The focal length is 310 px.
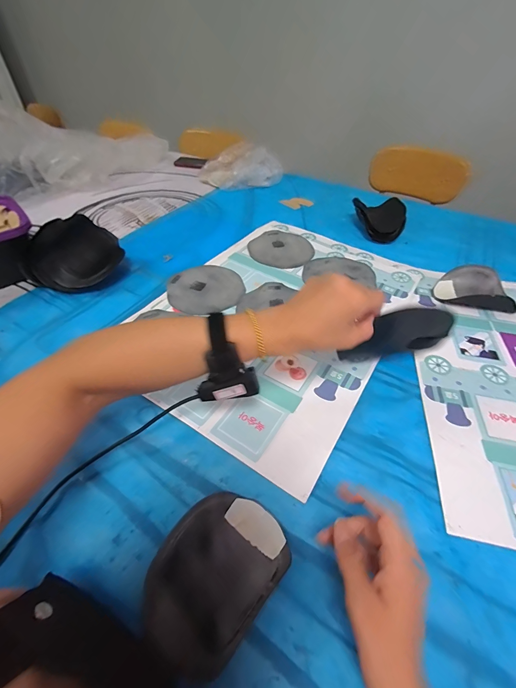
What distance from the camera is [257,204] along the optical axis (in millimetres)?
921

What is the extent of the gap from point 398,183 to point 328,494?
4.447 feet

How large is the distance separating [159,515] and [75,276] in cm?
46.1

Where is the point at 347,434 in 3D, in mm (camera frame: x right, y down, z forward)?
(117, 118, 401)

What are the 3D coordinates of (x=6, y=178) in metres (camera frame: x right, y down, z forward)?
(-0.695, -0.458, 0.855)

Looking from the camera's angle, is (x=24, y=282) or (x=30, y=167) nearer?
(x=24, y=282)

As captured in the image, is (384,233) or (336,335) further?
(384,233)

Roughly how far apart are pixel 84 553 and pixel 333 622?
249mm

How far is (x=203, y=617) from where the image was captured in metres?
0.272

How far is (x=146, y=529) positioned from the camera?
13.02 inches

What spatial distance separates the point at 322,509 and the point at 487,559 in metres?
0.168

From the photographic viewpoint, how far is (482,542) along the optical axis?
0.325 meters

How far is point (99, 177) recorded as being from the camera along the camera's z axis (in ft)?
3.188

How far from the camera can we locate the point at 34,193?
93.7 centimetres

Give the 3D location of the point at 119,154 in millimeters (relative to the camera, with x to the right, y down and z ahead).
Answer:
(-450, -616, 1003)

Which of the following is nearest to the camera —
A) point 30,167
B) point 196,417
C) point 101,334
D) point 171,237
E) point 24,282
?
point 101,334

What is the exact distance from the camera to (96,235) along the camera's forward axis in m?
0.602

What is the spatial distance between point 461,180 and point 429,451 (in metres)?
1.256

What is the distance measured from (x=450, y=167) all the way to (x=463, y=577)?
1.378 metres

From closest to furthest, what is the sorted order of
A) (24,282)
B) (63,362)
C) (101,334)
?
(63,362), (101,334), (24,282)

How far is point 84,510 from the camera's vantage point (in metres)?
0.341

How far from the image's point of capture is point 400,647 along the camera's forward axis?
21.8 cm

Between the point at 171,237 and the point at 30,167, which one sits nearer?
the point at 171,237
